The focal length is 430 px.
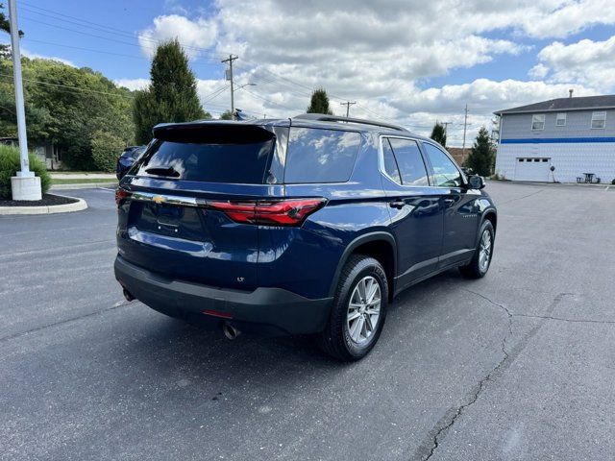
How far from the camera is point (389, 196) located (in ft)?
11.8

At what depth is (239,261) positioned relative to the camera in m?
2.72

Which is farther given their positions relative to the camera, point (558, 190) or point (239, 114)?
point (558, 190)

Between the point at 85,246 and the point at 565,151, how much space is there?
125ft

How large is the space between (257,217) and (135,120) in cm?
2018

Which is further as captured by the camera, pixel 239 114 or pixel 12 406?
pixel 239 114

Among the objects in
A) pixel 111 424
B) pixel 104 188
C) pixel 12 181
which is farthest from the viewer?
pixel 104 188

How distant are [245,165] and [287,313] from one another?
1019 mm

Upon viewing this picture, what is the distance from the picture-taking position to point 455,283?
558 cm

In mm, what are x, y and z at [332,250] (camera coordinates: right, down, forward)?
(170, 137, 2967)

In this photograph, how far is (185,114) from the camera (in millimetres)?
20312

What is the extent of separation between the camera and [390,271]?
3.75 m

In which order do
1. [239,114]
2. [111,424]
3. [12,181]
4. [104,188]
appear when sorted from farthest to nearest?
1. [104,188]
2. [12,181]
3. [239,114]
4. [111,424]

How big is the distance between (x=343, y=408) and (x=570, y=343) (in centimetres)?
233

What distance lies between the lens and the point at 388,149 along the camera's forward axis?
3859mm

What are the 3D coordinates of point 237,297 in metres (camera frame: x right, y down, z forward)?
(-0.45, 0.43, 2.73)

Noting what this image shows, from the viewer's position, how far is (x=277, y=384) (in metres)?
3.06

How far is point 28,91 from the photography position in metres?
41.8

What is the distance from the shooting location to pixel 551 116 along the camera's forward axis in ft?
117

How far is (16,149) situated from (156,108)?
8.29 metres

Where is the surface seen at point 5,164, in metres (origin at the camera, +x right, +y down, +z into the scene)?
(-8.24, -1.80, 11.63)

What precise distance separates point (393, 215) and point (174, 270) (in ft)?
6.00

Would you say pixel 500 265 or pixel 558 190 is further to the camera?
pixel 558 190
